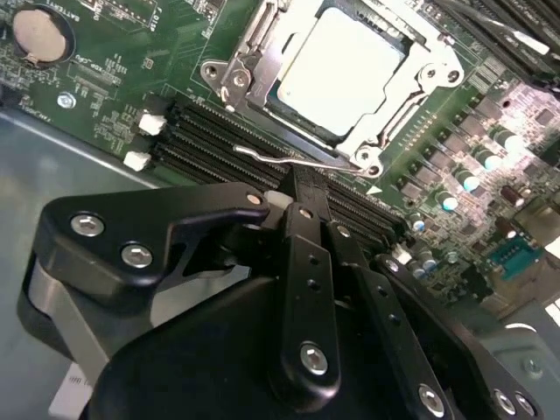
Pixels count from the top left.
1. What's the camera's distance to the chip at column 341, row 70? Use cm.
14.7 cm.
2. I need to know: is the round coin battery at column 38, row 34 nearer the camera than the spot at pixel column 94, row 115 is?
Yep.
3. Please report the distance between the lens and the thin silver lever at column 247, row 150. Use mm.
173 mm.
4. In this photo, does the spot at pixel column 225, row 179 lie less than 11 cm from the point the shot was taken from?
Nope.
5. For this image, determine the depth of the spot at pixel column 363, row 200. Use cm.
18.9 cm.
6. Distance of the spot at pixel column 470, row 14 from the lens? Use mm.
141 mm.
